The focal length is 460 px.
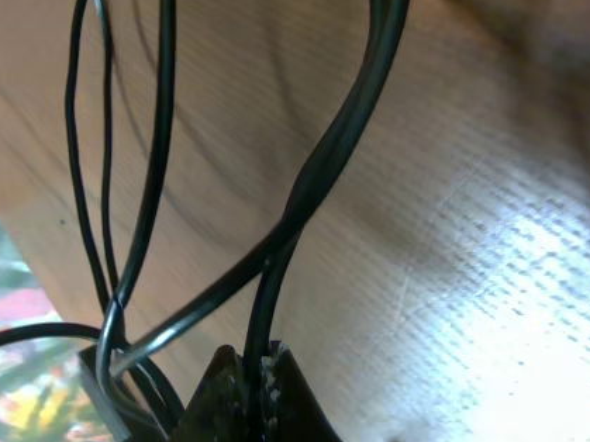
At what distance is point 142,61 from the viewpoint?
0.727 ft

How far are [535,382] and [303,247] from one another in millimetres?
87

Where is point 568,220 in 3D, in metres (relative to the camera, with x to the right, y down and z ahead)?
(0.064, 0.000, 0.116)

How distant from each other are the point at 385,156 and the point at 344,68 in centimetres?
3.0

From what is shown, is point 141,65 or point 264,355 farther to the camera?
point 141,65

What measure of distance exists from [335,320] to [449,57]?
0.10 m

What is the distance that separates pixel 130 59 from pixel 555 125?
197 millimetres

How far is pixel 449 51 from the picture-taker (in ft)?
0.40

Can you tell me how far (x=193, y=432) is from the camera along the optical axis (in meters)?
0.06

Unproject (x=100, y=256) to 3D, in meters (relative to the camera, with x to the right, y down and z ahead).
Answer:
(-0.154, 0.029, 0.347)

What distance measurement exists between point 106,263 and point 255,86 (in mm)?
222

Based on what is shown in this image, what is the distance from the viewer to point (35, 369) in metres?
0.94

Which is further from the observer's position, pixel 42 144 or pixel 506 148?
pixel 42 144

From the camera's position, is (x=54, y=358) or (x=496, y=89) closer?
(x=496, y=89)

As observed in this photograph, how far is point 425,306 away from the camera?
15.2 cm

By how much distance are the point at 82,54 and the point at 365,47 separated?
0.666 feet

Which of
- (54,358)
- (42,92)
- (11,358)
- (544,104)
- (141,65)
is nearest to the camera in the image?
(544,104)

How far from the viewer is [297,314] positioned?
0.20 m

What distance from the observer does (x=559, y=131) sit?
0.11 meters

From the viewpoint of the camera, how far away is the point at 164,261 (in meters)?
0.28

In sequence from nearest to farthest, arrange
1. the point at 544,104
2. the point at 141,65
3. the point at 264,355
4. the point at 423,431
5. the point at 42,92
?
the point at 264,355, the point at 544,104, the point at 423,431, the point at 141,65, the point at 42,92

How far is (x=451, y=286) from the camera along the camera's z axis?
0.470ft

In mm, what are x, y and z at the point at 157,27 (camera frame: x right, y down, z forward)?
(-64, -89, 205)
